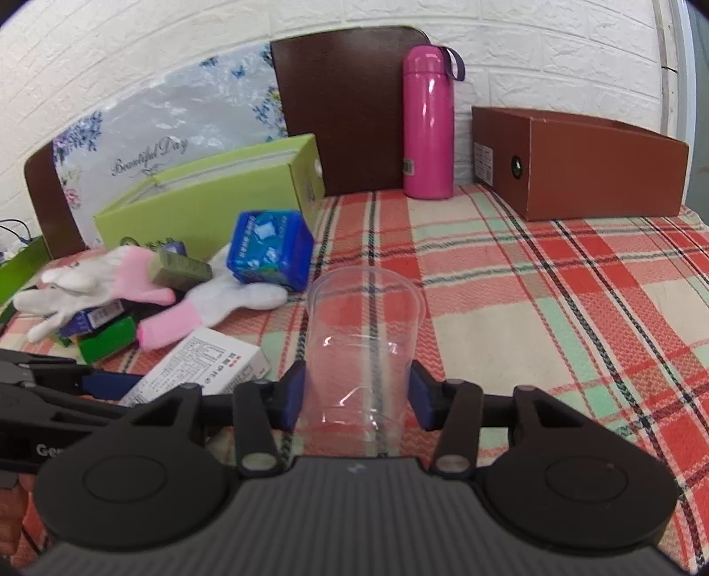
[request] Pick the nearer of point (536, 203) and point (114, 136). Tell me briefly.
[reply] Point (536, 203), I think.
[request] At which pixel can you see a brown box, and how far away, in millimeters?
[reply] (581, 164), 273 millimeters
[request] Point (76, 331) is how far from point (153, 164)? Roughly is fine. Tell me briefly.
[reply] Around 353 millimeters.
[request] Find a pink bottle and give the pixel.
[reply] (428, 124)
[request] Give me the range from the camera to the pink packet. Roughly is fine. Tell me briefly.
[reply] This photo doesn't show any pink packet.
